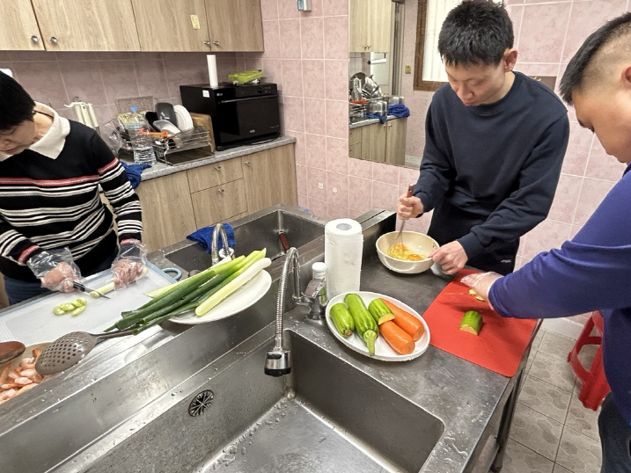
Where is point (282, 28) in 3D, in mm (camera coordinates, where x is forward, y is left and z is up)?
(2844, 236, 1606)

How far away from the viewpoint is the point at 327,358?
0.95m

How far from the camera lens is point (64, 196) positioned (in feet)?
4.28

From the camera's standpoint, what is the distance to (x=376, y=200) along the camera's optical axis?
2782 millimetres

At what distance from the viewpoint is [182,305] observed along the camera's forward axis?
0.92m

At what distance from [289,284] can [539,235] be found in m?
1.70

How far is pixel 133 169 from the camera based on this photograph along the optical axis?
2.30m

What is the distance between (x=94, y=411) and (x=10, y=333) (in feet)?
1.13

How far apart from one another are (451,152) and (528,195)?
334mm

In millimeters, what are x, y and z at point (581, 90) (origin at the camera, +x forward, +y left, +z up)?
(649, -511, 282)

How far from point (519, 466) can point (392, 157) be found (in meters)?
1.91

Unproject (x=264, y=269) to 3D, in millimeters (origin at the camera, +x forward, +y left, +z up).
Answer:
(1096, 140, -93)

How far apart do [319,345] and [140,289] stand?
1.72ft

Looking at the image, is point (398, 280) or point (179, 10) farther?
point (179, 10)

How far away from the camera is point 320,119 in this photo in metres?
2.88

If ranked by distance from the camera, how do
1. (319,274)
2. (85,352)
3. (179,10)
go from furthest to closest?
(179,10)
(319,274)
(85,352)

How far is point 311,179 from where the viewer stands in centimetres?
319

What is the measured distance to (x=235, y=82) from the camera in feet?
9.63

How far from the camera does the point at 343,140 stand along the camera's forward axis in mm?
2800

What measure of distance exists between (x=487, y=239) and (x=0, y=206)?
154 centimetres

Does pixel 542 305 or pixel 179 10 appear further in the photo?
pixel 179 10

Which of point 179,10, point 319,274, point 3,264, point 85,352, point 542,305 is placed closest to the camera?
point 542,305

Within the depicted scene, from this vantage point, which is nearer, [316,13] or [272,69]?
[316,13]
